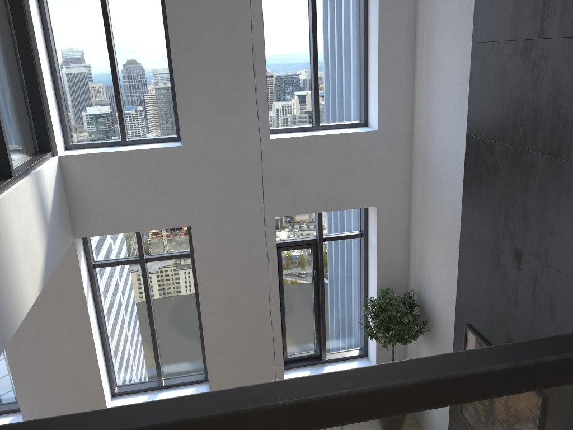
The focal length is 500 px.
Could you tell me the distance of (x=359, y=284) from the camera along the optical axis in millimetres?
7020

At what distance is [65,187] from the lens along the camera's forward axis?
5.43 meters

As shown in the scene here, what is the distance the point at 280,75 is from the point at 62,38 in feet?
8.03

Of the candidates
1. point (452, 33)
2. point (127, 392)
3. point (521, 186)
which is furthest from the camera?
point (127, 392)

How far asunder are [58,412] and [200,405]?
21.7 ft

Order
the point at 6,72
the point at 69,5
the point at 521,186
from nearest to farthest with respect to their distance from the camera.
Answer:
the point at 521,186
the point at 6,72
the point at 69,5

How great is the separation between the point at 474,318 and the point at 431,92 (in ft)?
8.16

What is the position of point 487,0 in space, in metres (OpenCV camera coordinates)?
(1.52, -1.62, 3.74)

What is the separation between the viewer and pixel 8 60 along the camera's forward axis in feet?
15.1

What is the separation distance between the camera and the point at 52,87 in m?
5.39

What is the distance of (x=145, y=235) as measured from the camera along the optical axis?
20.4ft

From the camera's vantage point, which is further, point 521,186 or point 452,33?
point 452,33

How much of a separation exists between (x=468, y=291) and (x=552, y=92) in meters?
1.96

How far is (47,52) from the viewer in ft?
17.4

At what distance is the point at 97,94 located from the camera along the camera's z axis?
5.65 meters

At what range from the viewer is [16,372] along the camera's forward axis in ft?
19.5

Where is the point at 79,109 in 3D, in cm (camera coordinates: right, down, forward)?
(-236, -120, 566)

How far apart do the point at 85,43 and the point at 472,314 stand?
4885 mm

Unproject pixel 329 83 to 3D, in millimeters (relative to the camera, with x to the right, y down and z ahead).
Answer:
(534, -1621, 6106)

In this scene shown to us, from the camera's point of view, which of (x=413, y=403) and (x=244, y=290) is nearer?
(x=413, y=403)

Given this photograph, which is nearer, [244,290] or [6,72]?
[6,72]

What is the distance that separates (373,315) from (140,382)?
10.9 ft

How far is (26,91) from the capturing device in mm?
5025
